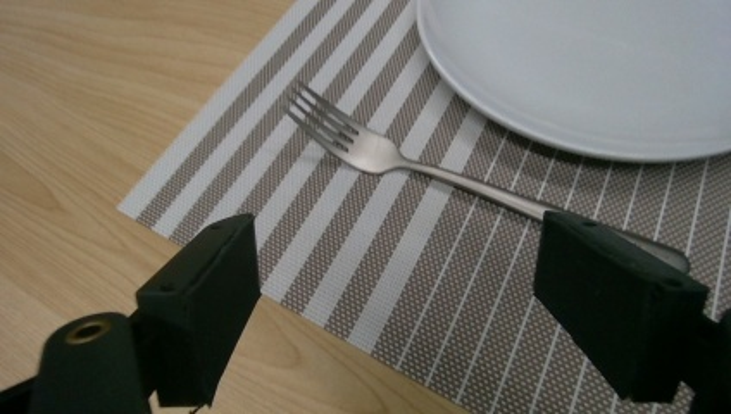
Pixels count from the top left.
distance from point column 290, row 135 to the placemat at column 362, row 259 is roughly 3.2 inches
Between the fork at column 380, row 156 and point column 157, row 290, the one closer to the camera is point column 157, row 290.
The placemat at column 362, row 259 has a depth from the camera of 6.8 inches.
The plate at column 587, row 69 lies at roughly 8.1 inches from the camera.
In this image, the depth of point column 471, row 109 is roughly 8.0 inches.
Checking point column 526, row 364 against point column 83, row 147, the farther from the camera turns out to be point column 83, row 147.
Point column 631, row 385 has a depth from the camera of 2.7 inches.
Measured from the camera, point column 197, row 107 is 8.7 inches away.
